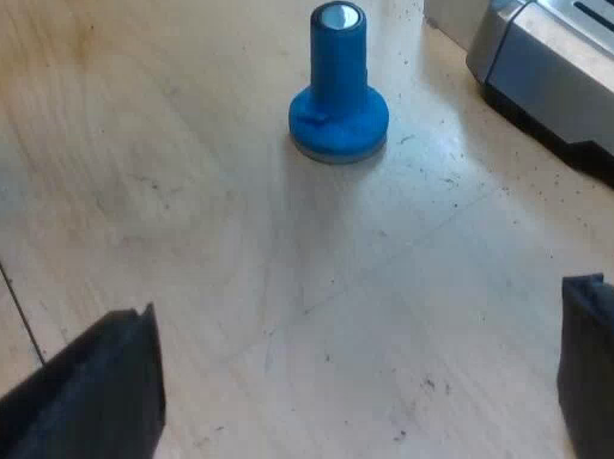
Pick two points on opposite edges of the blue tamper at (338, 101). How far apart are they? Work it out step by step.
True span ≈ 7.7 cm
Endpoints: (338, 0), (338, 163)
Span in pixels = 163 - 0 = 163 px
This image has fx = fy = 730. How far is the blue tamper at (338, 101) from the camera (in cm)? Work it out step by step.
Distance = focal length × true span / span in pixels = 730 × 7.7 / 163 = 34.5 cm
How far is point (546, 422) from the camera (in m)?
0.28
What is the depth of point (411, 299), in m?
0.31
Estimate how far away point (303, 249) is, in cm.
32.6
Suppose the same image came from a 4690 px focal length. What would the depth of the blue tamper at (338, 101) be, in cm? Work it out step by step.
Distance = focal length × true span / span in pixels = 4690 × 7.7 / 163 = 221.6 cm
